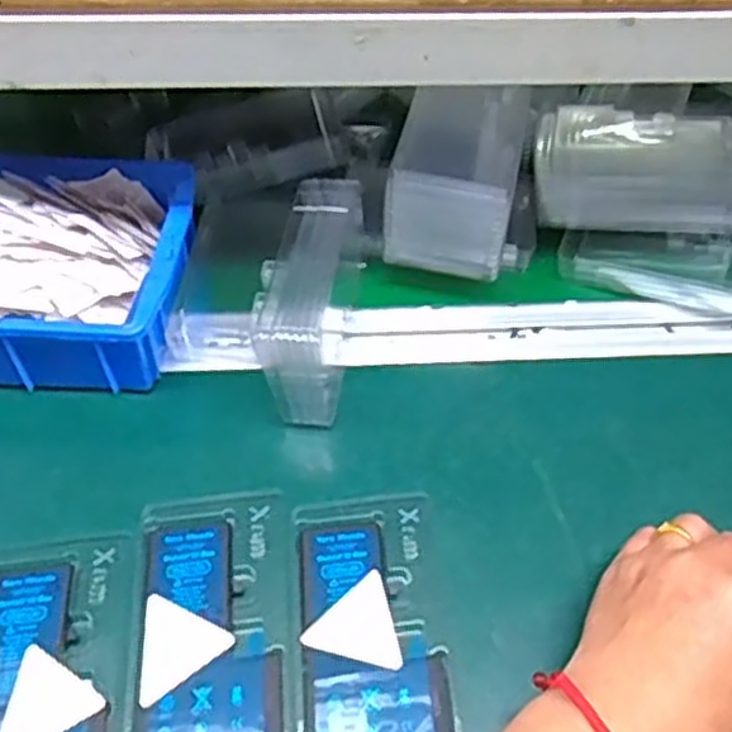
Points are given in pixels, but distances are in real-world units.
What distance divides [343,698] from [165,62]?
300 mm

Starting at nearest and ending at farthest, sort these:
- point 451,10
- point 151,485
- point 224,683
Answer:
point 451,10 → point 224,683 → point 151,485

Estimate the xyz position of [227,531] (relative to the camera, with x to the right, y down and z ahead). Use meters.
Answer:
(-0.068, 0.080, 0.466)

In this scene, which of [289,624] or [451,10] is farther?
[289,624]

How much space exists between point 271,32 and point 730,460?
33.4 cm

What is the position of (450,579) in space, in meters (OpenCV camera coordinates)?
(0.042, 0.101, 0.450)

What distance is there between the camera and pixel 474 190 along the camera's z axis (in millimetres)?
490

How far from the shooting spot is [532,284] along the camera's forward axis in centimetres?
56.6

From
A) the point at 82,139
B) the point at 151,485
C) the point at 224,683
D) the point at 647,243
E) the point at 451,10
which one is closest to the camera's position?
the point at 451,10

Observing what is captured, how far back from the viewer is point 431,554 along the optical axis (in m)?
0.455

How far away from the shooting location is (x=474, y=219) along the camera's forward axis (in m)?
0.504

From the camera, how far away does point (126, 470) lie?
1.607 feet

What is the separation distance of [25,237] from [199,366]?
0.393 feet

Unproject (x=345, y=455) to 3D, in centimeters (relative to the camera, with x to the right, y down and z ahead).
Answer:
(-1.0, 4.6, 49.6)

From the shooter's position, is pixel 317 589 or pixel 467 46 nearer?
pixel 467 46

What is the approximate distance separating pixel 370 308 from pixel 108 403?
0.168 meters

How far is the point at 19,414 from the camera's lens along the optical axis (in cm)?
51.1

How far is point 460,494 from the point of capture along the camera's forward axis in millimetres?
481

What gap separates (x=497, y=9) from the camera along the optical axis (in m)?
0.372

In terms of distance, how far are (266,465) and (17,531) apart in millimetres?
126

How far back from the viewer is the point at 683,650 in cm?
36.2

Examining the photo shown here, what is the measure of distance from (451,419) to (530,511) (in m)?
0.067

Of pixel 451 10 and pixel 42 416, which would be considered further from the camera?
pixel 42 416
